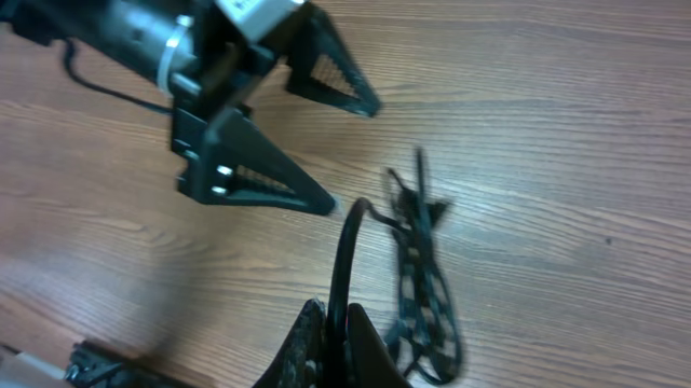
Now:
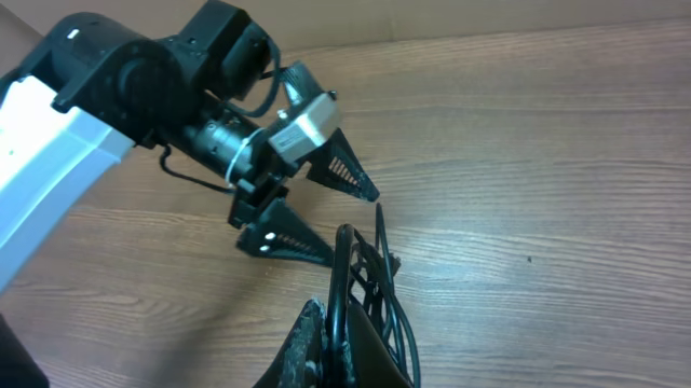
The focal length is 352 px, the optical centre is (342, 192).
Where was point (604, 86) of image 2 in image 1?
out of view
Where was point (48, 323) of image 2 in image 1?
[52, 239]
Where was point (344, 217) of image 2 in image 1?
[380, 159]
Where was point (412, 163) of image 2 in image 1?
[477, 99]
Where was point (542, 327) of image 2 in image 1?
[607, 320]
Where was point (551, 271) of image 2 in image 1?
[633, 258]
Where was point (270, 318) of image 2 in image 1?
[287, 266]
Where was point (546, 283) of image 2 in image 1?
[624, 272]
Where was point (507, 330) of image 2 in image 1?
[563, 317]
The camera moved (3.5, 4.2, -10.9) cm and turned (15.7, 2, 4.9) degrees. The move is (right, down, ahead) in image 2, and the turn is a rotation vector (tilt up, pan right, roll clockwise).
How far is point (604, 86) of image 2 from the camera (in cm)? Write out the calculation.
Match in image 1: out of view, so can't triangulate
Depth ≈ 55.0 cm
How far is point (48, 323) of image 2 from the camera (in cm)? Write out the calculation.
Match in image 1: (52, 239)
Lens distortion: small
Corrected for the turn = (52, 239) rotated by (-15.7, -2, -4.9) degrees = (13, 376)
Parallax in y = 376 − 323 = 53 px
Pixels from centre = 376 − 192 = 184 px
Depth = (focal length × move down − pixels from centre × move ahead) / parallax = (352 × 4.2 − 184 × (-10.9)) / 53 = (1478.4 − (-2005.6)) / 53 = 3484 / 53 = 65.7 cm
